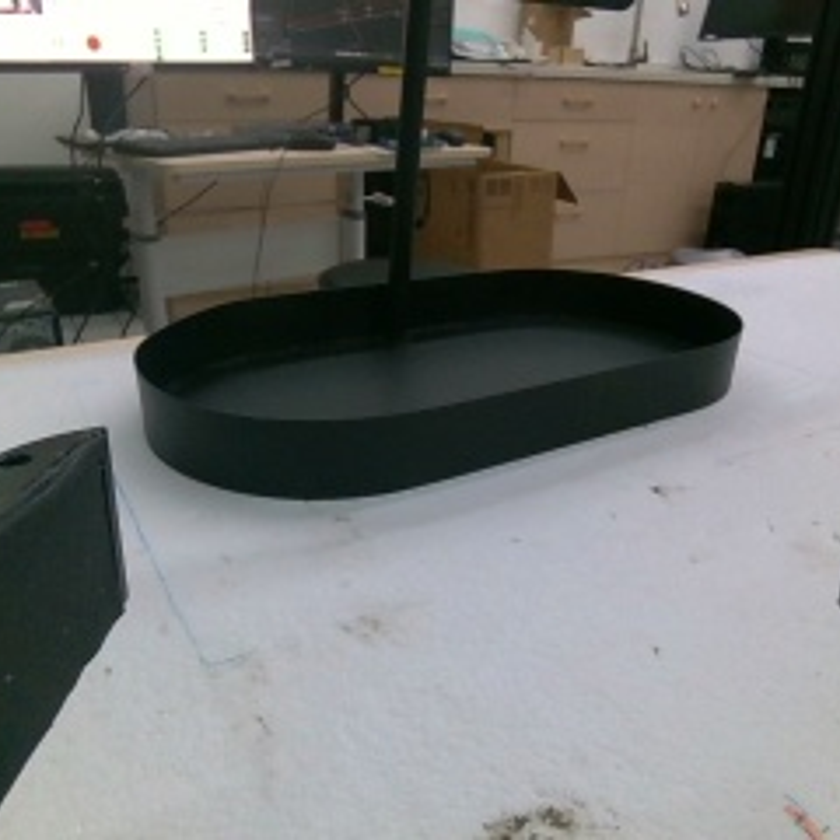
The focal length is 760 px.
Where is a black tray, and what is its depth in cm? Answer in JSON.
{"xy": [446, 376], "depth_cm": 38.0}
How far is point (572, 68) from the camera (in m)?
2.96
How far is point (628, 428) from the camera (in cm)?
32.6
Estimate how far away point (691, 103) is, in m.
3.32
